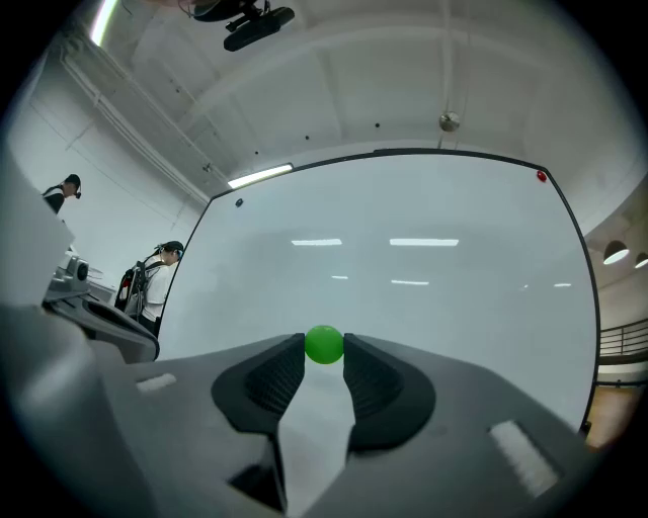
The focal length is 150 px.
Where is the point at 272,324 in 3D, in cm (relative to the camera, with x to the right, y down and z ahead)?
(-8.2, 10.7, 22.9)

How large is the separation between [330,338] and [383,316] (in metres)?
0.10

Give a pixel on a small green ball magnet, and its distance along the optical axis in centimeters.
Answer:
(325, 344), 10.3 centimeters

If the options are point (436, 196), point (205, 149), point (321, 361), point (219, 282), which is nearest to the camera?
point (321, 361)

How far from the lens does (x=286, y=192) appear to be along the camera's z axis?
0.36m

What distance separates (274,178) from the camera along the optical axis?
425 mm

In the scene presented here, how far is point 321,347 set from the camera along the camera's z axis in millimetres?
102

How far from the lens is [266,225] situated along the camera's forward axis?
33.8 centimetres

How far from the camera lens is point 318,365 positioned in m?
0.18

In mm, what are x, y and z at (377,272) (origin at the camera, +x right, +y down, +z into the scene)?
(74, 20, 206)

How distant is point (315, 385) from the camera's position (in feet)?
0.56

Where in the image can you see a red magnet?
(543, 178)

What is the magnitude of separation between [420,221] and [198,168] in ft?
12.55

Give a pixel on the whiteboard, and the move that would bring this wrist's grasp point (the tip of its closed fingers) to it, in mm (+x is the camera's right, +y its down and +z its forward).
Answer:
(426, 294), offset (138, -6, 64)

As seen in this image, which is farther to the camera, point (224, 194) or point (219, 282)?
point (224, 194)

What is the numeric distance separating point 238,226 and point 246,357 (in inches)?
15.85

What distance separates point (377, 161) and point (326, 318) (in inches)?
13.29

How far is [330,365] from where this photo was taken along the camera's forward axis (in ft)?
0.58

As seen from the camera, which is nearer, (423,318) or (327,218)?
(423,318)

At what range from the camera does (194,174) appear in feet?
7.58
